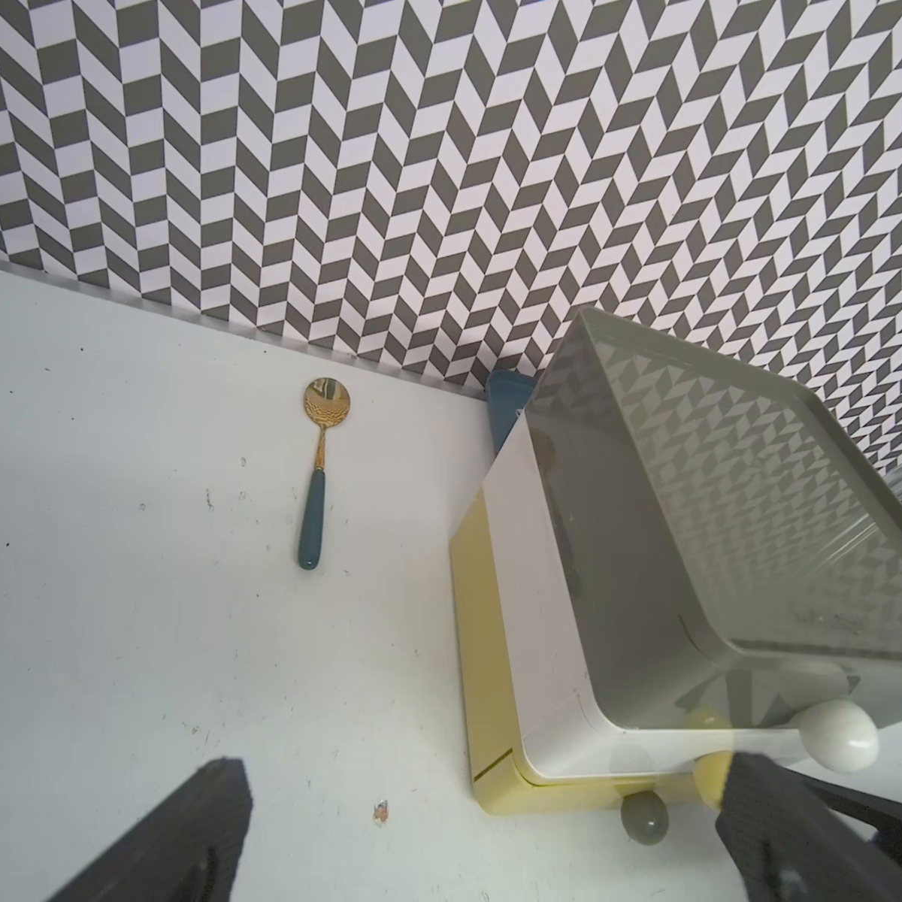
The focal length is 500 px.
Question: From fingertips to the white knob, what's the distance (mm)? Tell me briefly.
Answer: Something like 211 millimeters.

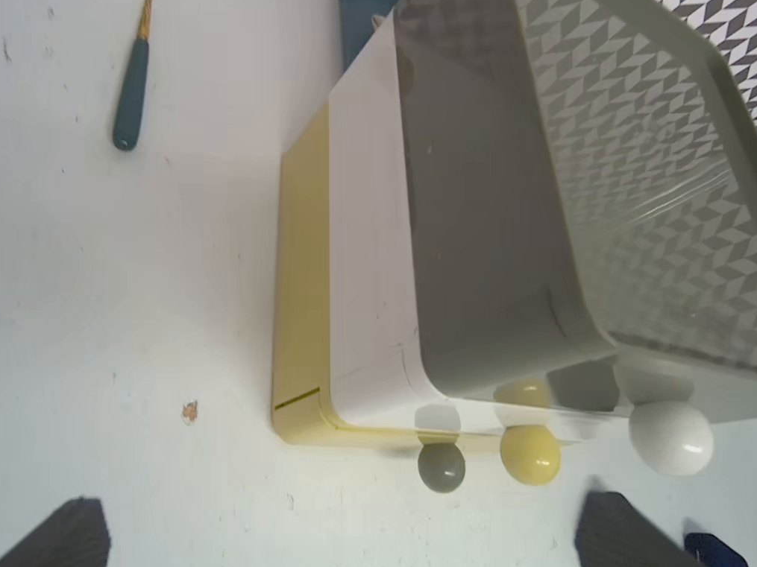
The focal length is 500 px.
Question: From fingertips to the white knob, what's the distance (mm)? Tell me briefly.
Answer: Something like 188 millimeters.

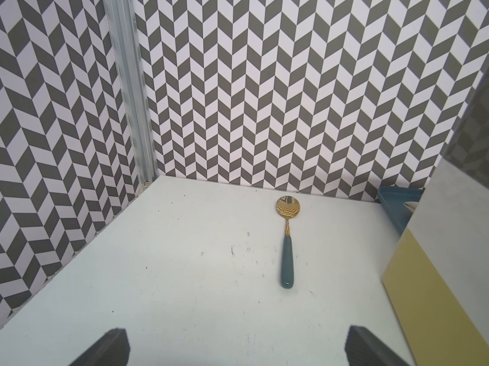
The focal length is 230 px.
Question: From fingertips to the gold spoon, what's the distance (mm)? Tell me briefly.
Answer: Something like 315 millimeters.

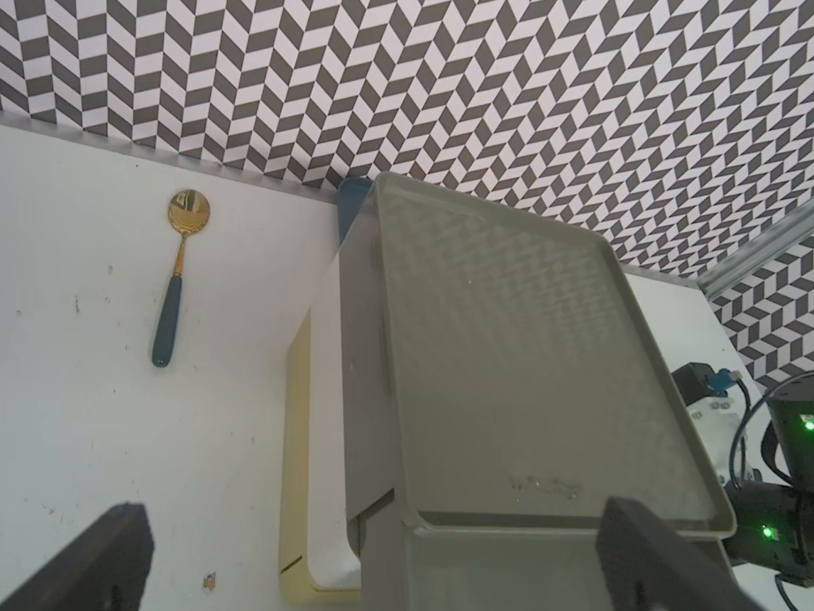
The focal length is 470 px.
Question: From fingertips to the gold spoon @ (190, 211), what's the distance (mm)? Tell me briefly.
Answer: Something like 442 millimeters.

